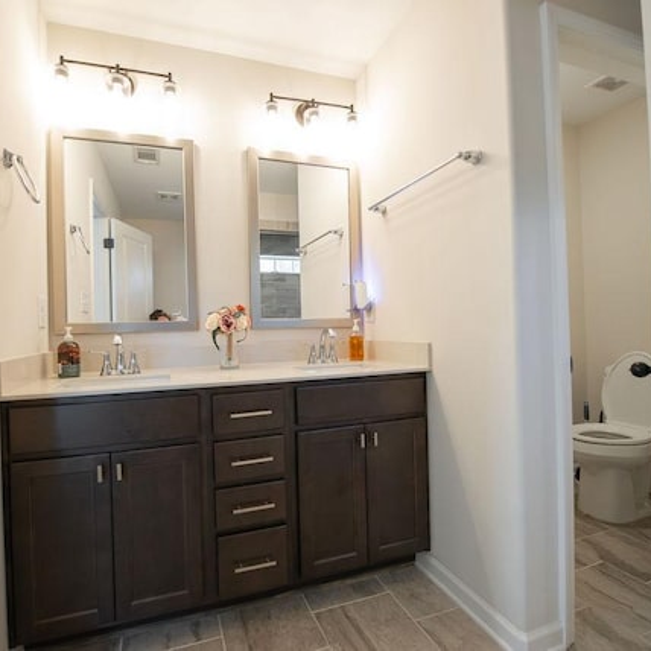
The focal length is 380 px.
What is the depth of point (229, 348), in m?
1.908
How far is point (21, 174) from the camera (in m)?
1.403
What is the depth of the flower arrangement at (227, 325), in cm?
188.8
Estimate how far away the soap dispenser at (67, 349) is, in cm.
165.4
